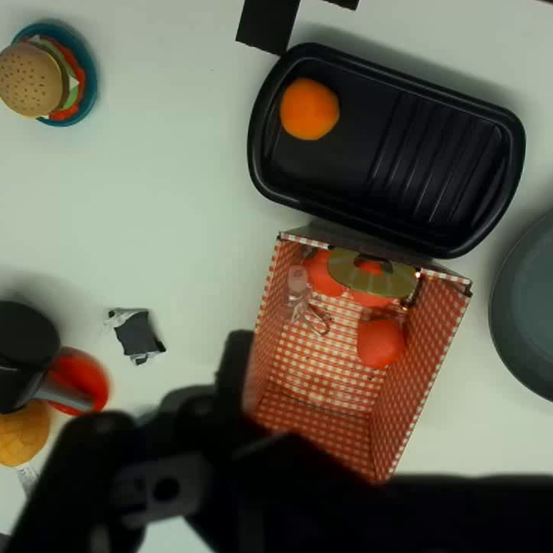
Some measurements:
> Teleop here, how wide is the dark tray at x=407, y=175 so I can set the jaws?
15.2 cm
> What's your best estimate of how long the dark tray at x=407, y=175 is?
25.8 cm
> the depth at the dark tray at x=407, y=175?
55.7 cm
